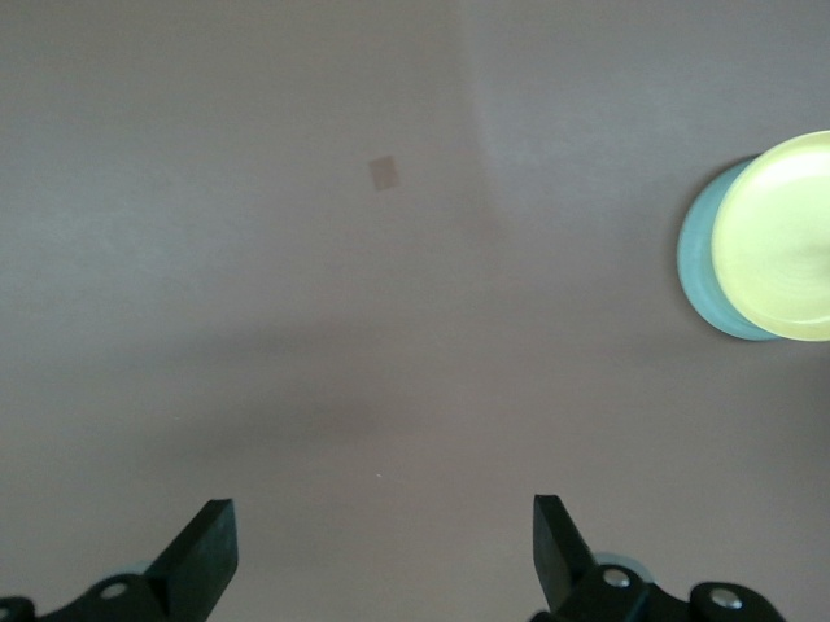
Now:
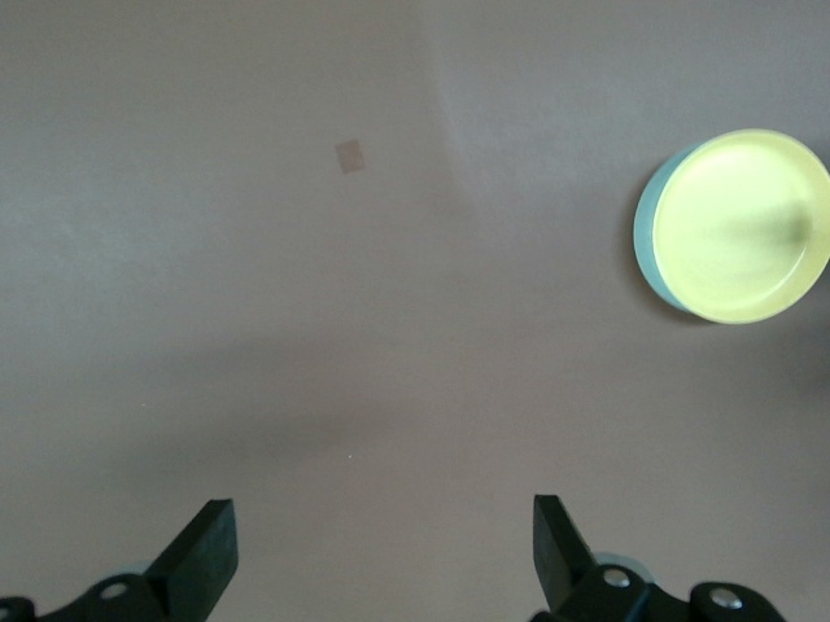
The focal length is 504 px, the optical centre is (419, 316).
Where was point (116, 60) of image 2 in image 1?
[154, 80]
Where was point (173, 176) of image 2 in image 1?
[208, 194]
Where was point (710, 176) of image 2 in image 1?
[764, 193]
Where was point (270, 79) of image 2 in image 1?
[305, 96]
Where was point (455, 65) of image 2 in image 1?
[493, 79]
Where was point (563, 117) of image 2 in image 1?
[606, 131]
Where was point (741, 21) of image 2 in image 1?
[804, 25]
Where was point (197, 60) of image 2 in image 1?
[233, 78]
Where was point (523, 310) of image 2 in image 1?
[560, 331]
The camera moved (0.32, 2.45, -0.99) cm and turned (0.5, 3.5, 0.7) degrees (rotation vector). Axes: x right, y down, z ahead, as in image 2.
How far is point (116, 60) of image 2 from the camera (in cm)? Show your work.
Match in image 1: (154, 80)
Lens distortion: small
Corrected for the turn = (154, 80) rotated by (-0.5, -3.5, -0.7) degrees = (112, 81)
Parallax in y = 81 - 60 = 21 px
Pixels from centre = 81 - 316 = -235 px
Depth = (focal length × move down - pixels from centre × move ahead) / parallax = (504 × 2.45 - (-235) × (-0.99)) / 21 = (1234.8 - 232.65) / 21 = 1002.15 / 21 = 47.7 cm
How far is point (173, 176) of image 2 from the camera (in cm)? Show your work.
Match in image 1: (208, 194)
Lens distortion: small
Corrected for the turn = (208, 194) rotated by (-0.5, -3.5, -0.7) degrees = (170, 198)
Parallax in y = 198 - 176 = 22 px
Pixels from centre = 198 - 316 = -118 px
Depth = (focal length × move down - pixels from centre × move ahead) / parallax = (504 × 2.45 - (-118) × (-0.99)) / 22 = (1234.8 - 116.82) / 22 = 1117.98 / 22 = 50.8 cm
